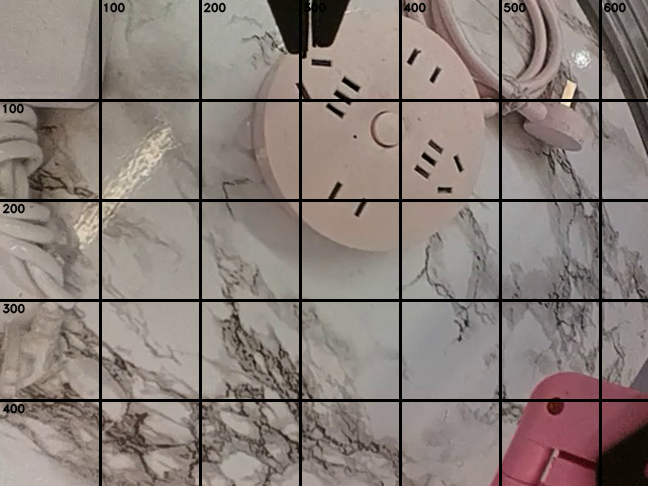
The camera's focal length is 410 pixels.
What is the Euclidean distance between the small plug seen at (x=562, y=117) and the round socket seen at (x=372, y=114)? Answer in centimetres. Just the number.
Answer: 11.0
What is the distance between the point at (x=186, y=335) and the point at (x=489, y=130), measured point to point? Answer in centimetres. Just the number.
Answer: 18.9
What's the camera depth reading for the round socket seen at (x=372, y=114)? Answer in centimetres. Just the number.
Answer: 15.6
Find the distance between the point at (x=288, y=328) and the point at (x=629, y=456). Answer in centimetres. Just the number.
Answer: 15.4
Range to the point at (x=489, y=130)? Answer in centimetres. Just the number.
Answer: 20.7
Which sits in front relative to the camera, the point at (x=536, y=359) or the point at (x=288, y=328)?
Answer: point at (x=288, y=328)
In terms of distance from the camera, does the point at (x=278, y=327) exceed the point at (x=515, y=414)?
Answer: no
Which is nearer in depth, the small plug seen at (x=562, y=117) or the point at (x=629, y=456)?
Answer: point at (x=629, y=456)
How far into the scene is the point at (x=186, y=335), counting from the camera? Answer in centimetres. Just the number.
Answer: 18.1
